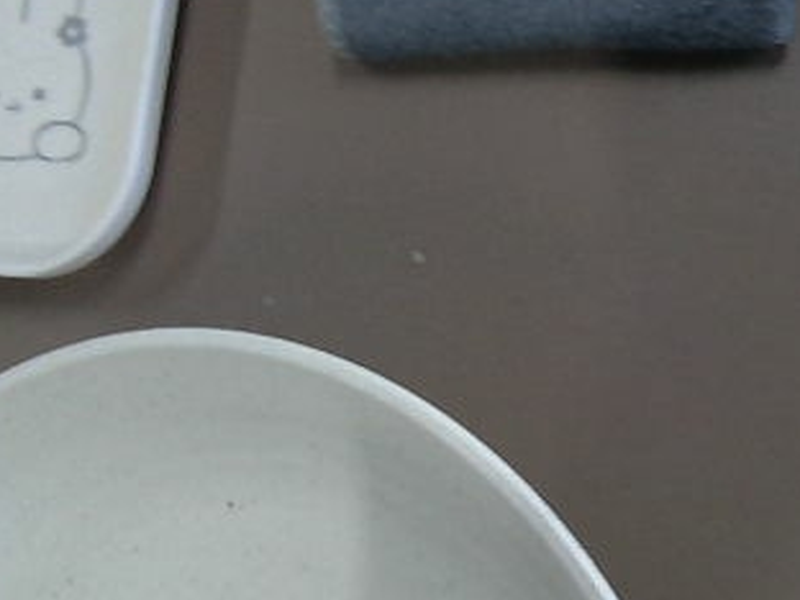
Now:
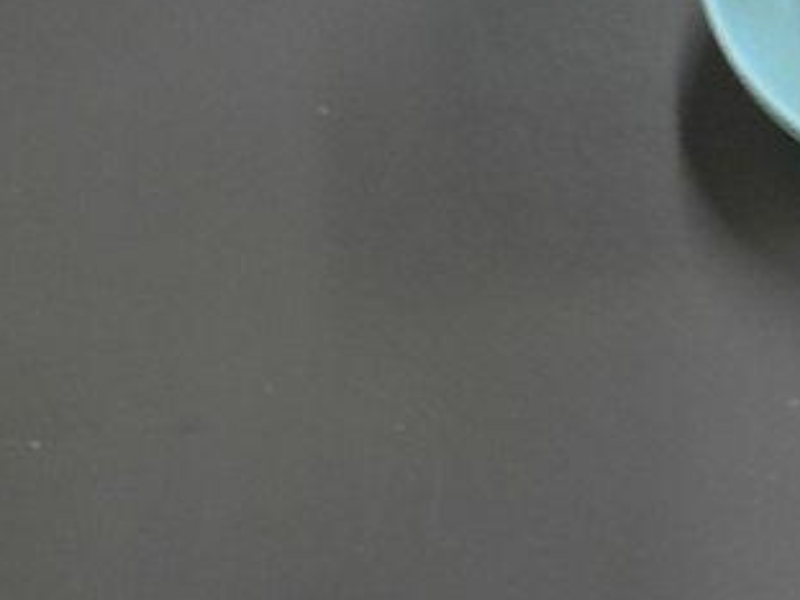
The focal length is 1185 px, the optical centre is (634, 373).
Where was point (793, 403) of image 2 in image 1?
out of view
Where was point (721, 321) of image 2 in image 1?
out of view
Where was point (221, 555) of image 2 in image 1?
out of view
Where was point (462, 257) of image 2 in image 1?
out of view
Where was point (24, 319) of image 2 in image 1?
out of view
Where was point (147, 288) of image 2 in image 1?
out of view
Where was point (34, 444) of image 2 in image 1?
out of view
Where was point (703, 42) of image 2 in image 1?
out of view
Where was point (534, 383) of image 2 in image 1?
out of view
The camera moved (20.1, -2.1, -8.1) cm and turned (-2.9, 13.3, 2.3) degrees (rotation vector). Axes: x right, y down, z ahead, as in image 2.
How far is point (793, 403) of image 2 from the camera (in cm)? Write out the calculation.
Same point in image 1: out of view, so can't triangulate
Depth ≈ 33.6 cm
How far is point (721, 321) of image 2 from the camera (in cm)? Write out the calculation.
Same point in image 1: out of view, so can't triangulate
Depth ≈ 34.0 cm
